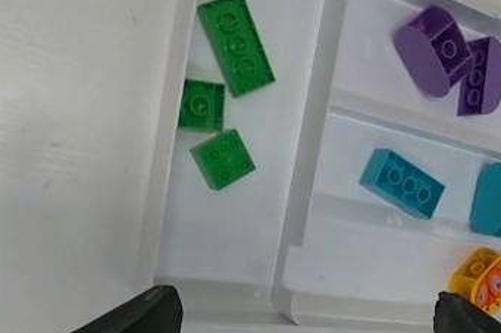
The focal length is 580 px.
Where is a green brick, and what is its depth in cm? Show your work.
Pixel: (222, 157)
Opposite edges: (200, 171), (245, 149)
Apparent size = √((245 - 200)² + (171 - 149)²) = 50 px
True size ≈ 3.4 cm
Depth = focal length × true size / apparent size = 580 × 3.4 / 50 = 39.4 cm
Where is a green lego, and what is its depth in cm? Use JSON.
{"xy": [228, 22], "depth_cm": 39.0}
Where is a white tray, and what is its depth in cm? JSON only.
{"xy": [297, 245], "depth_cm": 43.0}
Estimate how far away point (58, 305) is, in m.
0.371
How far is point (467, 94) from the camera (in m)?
0.489
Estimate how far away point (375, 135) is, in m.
0.461
